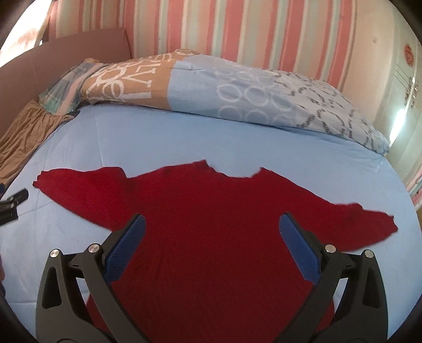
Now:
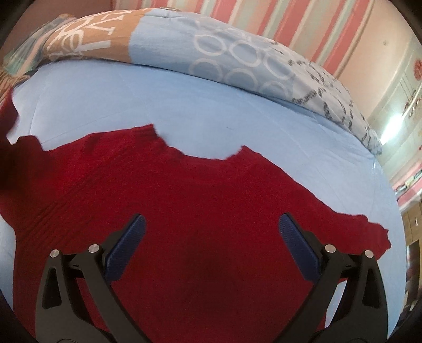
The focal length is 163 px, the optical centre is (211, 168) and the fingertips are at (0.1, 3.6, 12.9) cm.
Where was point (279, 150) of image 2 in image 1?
[287, 167]
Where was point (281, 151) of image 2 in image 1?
[289, 167]
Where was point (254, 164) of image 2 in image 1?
[271, 180]
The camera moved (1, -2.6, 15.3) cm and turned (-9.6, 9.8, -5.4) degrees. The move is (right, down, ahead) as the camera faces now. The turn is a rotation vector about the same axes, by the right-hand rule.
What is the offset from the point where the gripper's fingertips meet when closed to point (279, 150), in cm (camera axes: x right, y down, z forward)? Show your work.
Match in image 1: (287, 167)
Lens distortion: too large to triangulate
Depth ≈ 29.2 cm
Right of the camera ≈ 13.0 cm
Down from the camera ≈ -3.6 cm
Offset = (right, down, depth) - fingertips = (13.0, -3.6, 29.2) - (0.1, 3.6, 12.9) = (12.9, -7.2, 16.3) cm
Would closing now pinch that exact spot? no
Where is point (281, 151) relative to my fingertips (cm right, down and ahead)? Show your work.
Match in image 1: (289, 167)
Lens distortion: too large to triangulate
Depth ≈ 29.2 cm
Right of the camera ≈ 13.5 cm
Down from the camera ≈ -3.3 cm
Offset = (right, down, depth) - fingertips = (13.5, -3.3, 29.2) - (0.1, 3.6, 12.9) = (13.4, -6.9, 16.3) cm
Would closing now pinch that exact spot? no
